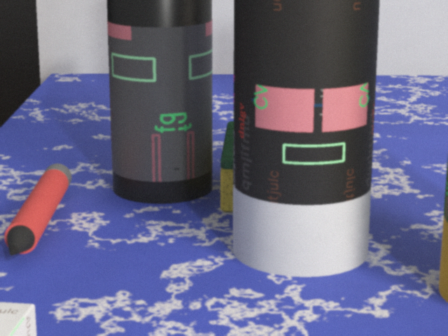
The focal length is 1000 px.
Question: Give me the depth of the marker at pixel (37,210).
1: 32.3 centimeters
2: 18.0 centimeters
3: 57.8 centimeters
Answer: 3

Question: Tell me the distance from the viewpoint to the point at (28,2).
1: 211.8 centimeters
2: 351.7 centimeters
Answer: 2

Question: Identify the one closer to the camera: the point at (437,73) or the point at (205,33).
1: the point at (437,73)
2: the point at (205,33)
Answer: 2

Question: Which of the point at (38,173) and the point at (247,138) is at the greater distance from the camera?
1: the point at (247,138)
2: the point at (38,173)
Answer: 2

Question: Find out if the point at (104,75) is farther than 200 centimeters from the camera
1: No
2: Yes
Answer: 1

